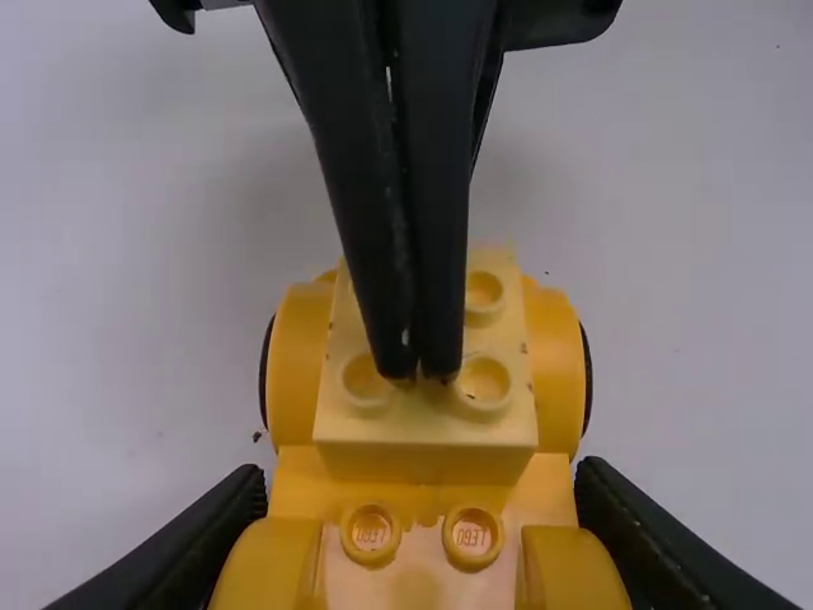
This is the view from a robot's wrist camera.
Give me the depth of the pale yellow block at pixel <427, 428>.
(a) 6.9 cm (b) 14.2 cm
a
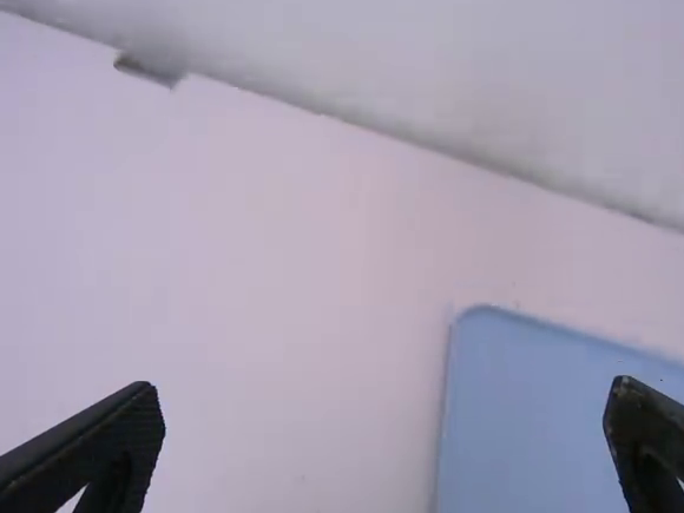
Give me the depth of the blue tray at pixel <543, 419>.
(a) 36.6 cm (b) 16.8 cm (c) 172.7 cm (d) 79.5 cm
a
